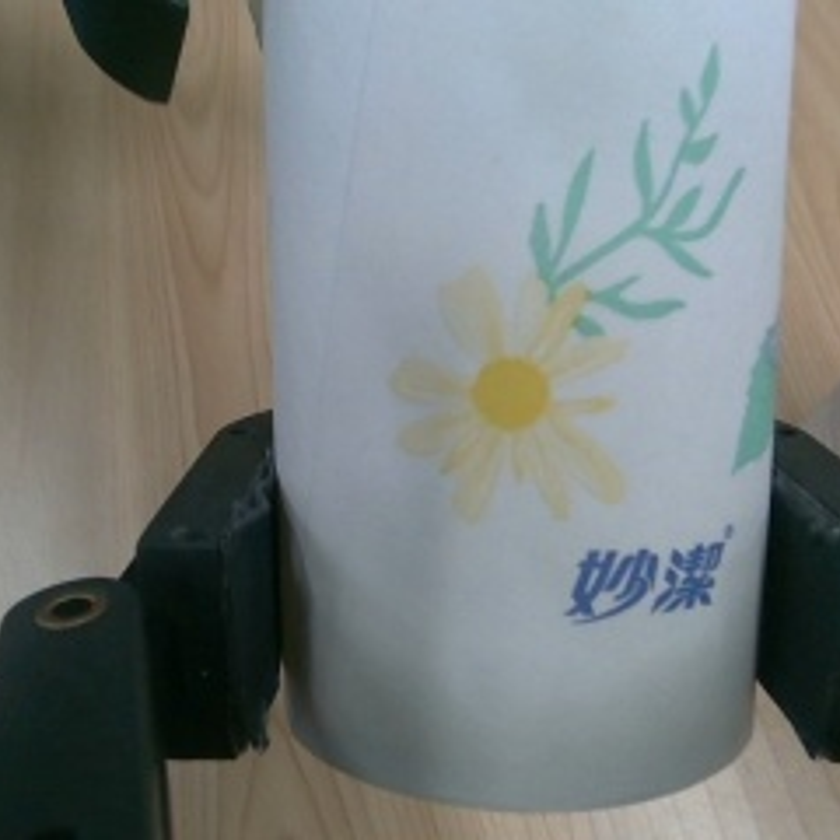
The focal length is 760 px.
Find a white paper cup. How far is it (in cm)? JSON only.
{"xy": [526, 148], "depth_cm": 6.2}
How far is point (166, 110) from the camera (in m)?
0.301
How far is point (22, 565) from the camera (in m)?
0.209
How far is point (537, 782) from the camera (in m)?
0.073
